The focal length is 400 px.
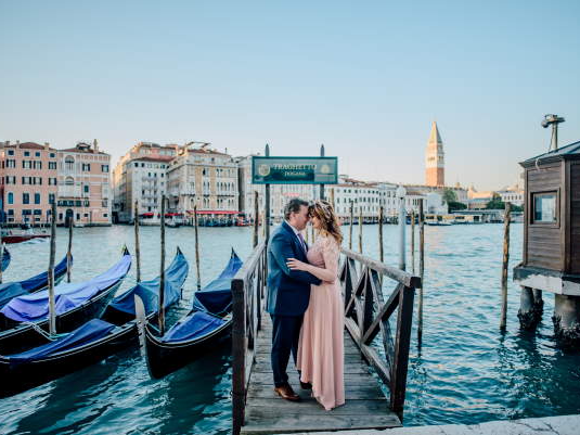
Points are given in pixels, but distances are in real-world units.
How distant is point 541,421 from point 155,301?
27.3 ft

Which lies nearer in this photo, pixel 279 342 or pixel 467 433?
pixel 467 433

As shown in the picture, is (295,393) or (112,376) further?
(112,376)

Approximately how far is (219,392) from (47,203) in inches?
2313

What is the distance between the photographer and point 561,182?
7255mm

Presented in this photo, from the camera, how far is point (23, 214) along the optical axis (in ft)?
174

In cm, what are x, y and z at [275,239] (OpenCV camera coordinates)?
(-10, 16, 289)

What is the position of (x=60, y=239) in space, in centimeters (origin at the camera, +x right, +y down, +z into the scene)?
(-2073, 196, 3648)

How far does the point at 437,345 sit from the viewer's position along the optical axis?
8.04 meters

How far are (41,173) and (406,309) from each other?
62.2m

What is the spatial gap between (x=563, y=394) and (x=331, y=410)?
462 cm

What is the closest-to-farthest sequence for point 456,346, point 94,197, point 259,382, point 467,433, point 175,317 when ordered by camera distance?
point 467,433, point 259,382, point 456,346, point 175,317, point 94,197

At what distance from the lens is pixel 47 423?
5.12m

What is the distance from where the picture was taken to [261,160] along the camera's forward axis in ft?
23.3

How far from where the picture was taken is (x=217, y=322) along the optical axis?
6961 mm

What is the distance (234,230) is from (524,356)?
50929mm

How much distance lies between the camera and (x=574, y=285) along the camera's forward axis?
23.0 feet

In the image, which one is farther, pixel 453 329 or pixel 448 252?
pixel 448 252

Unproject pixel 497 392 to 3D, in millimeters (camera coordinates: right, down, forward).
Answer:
(3033, 2555, 5838)

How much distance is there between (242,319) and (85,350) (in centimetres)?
463

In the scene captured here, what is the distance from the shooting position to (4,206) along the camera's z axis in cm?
5202

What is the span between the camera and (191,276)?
17.5 meters

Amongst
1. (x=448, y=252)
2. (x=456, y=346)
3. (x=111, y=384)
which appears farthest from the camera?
(x=448, y=252)
